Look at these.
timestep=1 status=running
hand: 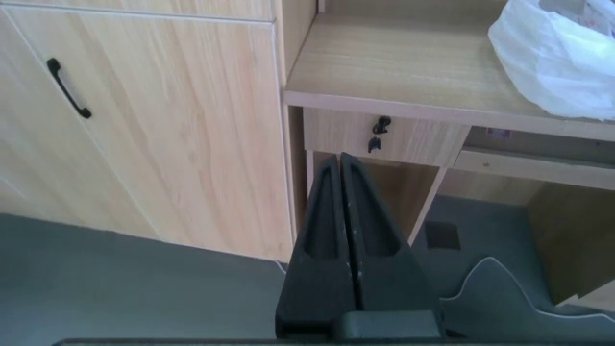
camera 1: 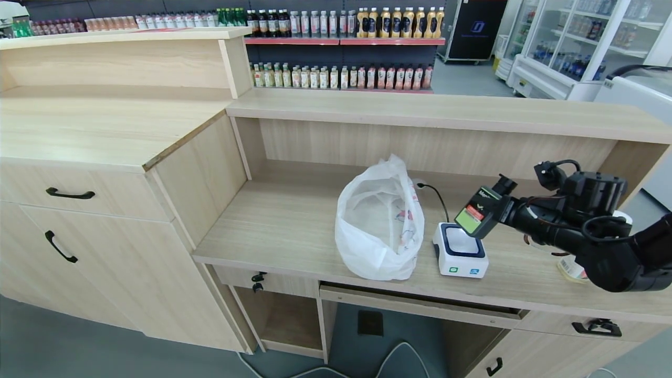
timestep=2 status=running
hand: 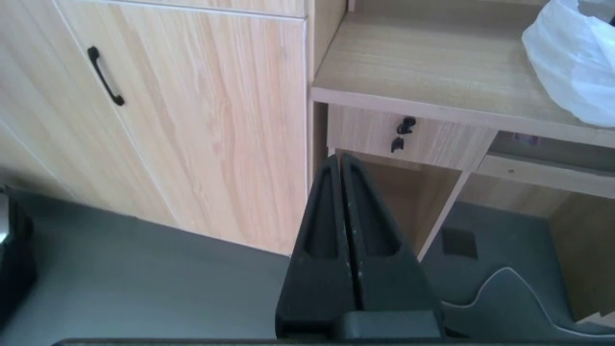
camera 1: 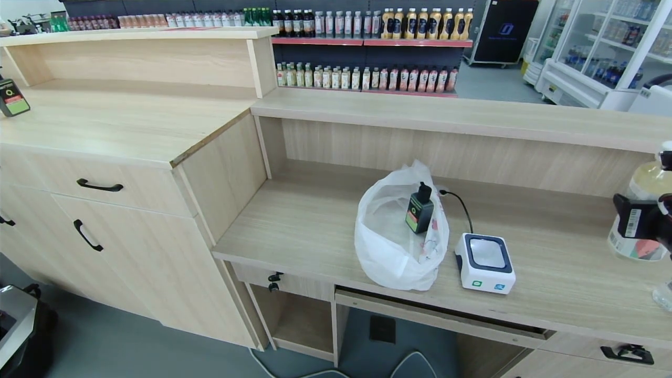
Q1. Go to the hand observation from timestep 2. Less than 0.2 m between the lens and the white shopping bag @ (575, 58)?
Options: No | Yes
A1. No

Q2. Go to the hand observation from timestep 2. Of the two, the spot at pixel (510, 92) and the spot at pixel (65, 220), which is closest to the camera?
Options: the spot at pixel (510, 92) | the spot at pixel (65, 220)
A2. the spot at pixel (510, 92)

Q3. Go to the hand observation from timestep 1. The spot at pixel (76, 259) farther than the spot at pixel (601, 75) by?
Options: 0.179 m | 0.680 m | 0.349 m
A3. 0.680 m

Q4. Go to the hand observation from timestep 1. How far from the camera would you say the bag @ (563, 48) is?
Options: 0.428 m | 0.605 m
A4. 0.428 m

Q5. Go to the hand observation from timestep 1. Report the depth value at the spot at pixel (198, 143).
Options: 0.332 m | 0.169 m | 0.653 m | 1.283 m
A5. 0.653 m

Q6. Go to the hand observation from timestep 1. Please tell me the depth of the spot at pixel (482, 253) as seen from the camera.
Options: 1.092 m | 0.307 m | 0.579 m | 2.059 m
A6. 1.092 m

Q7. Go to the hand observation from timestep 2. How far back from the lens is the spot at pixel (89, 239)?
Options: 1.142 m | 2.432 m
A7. 1.142 m

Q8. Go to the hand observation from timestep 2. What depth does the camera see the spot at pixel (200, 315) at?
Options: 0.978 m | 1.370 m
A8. 0.978 m

